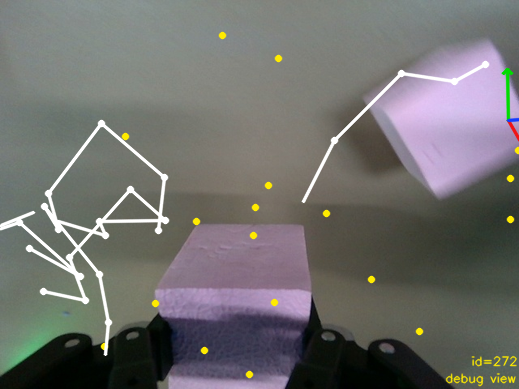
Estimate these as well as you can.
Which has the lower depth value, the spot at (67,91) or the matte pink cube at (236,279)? That's the matte pink cube at (236,279).
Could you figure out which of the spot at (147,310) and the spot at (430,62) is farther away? I think the spot at (147,310).
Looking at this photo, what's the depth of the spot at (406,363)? 98 mm, roughly.
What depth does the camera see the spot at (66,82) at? Approximately 243 mm.
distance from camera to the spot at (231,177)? Roughly 262 mm from the viewpoint.
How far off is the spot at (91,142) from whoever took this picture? Estimated at 261 mm.
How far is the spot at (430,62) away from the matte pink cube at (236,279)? Estimated: 202 mm.
